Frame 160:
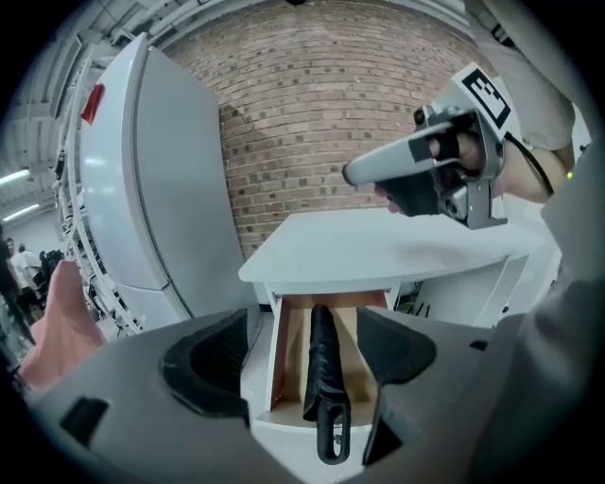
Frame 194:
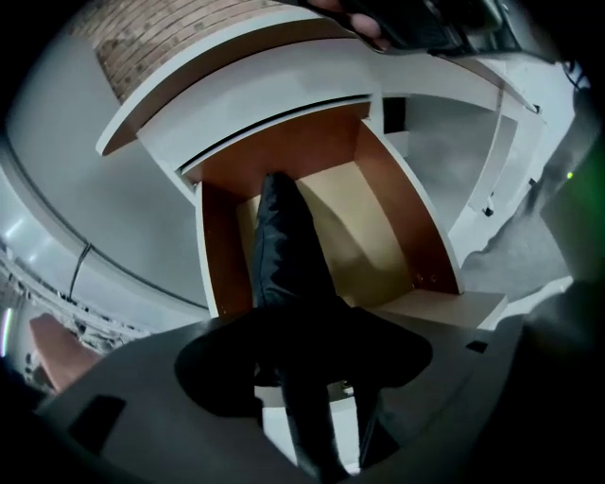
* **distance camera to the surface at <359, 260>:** 22.1 cm
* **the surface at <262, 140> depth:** 16.5 cm
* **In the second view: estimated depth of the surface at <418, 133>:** 49.6 cm
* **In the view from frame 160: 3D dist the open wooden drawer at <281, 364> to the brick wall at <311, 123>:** 98.8 cm
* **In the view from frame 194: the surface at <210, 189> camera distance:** 20.3 cm
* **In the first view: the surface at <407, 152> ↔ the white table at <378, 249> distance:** 27.0 cm
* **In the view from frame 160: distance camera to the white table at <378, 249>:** 32.2 cm
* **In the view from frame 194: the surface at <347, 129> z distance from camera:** 18.5 cm
